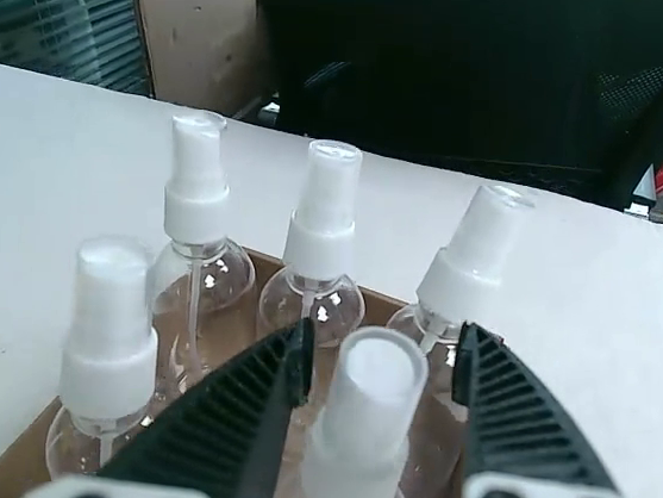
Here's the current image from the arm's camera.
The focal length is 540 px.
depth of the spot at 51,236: 41.9 centimeters
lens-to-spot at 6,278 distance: 38.0 centimeters
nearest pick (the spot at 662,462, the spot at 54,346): the spot at 662,462
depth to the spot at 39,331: 34.5 centimeters
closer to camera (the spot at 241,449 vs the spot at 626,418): the spot at 241,449
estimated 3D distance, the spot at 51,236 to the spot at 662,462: 42.7 centimeters
